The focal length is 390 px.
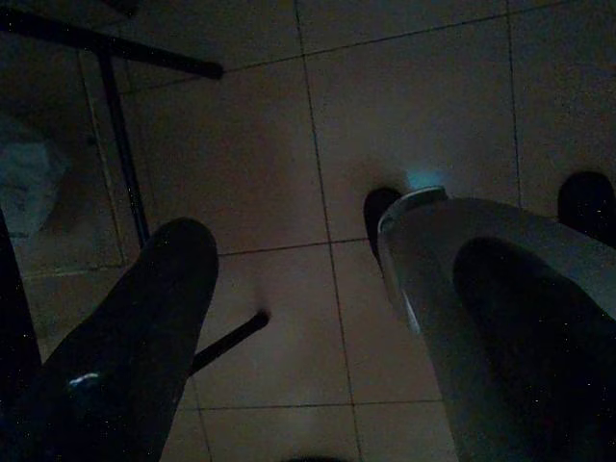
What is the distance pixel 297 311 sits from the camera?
674 millimetres

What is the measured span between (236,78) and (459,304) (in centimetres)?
58.1

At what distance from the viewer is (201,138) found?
2.063 feet

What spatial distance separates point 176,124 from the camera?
628 millimetres

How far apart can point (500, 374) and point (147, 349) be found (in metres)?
0.069

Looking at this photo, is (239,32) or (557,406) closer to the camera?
(557,406)

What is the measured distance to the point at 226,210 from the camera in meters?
0.655

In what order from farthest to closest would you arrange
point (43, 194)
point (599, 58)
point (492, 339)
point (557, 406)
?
point (43, 194)
point (599, 58)
point (492, 339)
point (557, 406)

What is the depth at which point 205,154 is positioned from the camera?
2.076ft

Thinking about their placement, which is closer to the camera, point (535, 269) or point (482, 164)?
point (535, 269)

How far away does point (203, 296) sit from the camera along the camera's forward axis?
93mm

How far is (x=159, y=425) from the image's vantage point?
7.0 cm

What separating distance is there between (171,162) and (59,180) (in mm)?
206

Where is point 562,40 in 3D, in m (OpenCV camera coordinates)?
(0.342, -0.259, 0.531)

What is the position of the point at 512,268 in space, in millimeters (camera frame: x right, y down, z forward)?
(44, 8, 85)

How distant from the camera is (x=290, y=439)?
725mm

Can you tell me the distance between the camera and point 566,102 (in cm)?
54.1

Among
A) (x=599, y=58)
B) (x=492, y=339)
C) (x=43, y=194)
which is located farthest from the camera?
(x=43, y=194)

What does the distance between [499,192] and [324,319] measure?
341 millimetres

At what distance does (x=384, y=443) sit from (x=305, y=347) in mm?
226

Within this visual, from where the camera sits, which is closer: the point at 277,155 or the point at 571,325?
the point at 571,325

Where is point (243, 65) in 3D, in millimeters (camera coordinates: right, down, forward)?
(-105, -254, 602)

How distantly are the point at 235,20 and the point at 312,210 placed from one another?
0.312m
